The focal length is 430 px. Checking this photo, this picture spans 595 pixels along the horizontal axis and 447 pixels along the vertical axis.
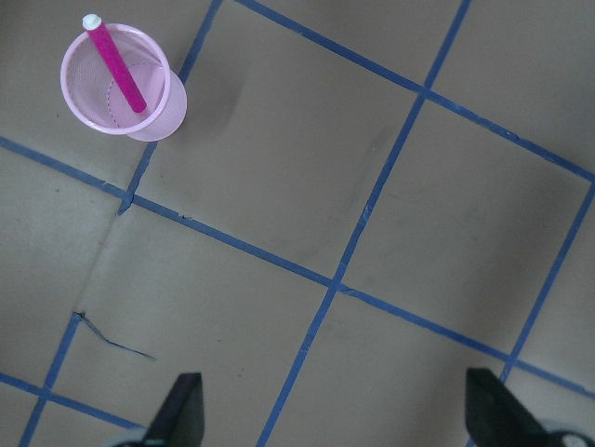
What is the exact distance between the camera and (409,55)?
18.81 inches

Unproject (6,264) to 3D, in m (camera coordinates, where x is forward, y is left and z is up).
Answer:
(0.461, 0.313, -0.044)

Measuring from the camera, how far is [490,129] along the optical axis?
0.494 meters

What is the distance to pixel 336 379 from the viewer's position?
0.505 m

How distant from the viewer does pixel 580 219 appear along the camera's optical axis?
0.513 meters

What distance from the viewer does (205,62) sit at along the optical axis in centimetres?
46.0

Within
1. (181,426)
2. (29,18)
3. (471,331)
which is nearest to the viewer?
(181,426)

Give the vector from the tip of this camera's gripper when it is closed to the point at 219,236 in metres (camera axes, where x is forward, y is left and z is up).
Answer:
(0.318, 0.100, 0.044)

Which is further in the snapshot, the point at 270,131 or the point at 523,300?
the point at 523,300

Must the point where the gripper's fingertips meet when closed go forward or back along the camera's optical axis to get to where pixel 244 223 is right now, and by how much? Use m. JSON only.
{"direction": "forward", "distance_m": 0.319}

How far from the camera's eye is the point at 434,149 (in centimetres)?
49.0

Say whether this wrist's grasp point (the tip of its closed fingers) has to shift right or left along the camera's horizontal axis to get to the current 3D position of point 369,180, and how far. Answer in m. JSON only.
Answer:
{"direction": "right", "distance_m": 0.067}

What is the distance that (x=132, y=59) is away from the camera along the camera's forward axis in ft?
1.402

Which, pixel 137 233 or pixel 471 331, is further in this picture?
pixel 471 331

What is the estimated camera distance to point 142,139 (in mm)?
449

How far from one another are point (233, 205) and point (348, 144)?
143mm

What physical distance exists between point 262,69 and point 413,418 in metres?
0.439

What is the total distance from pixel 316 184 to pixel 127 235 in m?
0.213

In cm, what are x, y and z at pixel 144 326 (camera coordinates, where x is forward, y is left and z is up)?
(48.0, 17.2, -11.4)

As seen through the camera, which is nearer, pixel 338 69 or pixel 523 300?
pixel 338 69

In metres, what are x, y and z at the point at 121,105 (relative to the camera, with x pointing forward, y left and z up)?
(0.452, 0.186, 0.123)

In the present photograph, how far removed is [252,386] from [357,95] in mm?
350

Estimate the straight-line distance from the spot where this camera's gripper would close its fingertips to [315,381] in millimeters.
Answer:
365

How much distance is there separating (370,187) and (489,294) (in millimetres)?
193

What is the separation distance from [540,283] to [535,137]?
0.173 meters

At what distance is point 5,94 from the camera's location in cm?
44.5

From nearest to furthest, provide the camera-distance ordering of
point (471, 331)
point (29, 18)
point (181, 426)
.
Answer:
1. point (181, 426)
2. point (29, 18)
3. point (471, 331)
